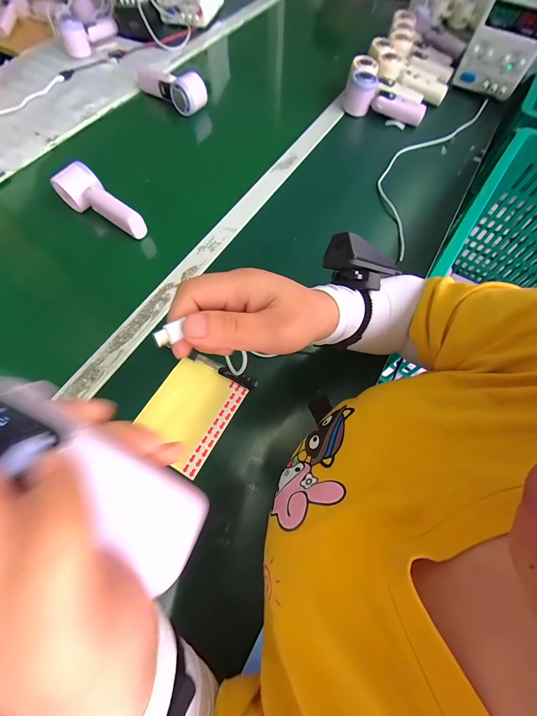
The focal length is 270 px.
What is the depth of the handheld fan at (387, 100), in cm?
58.0
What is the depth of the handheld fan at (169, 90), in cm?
58.4
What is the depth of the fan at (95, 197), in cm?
43.3
